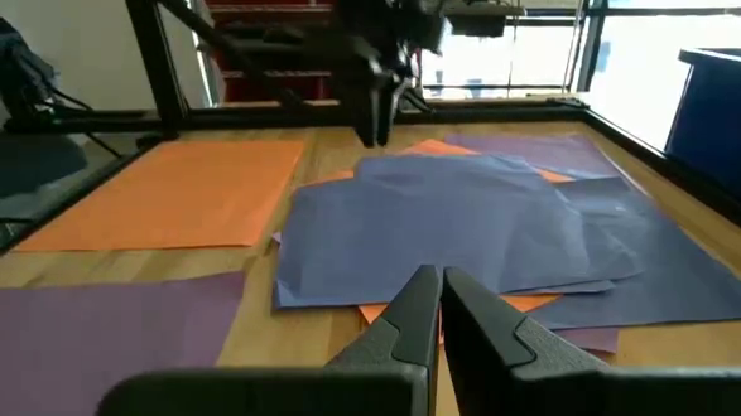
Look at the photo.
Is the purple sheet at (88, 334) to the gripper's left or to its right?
left
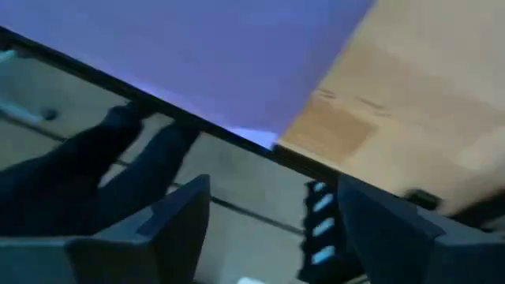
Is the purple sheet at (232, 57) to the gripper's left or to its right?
left
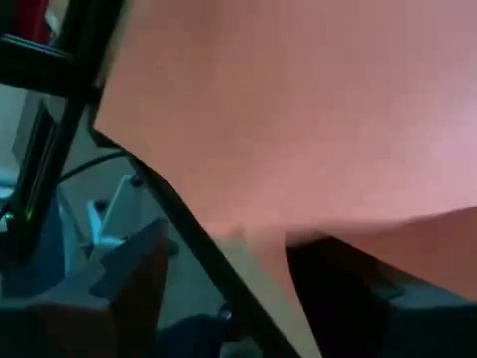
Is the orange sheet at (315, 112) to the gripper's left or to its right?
right
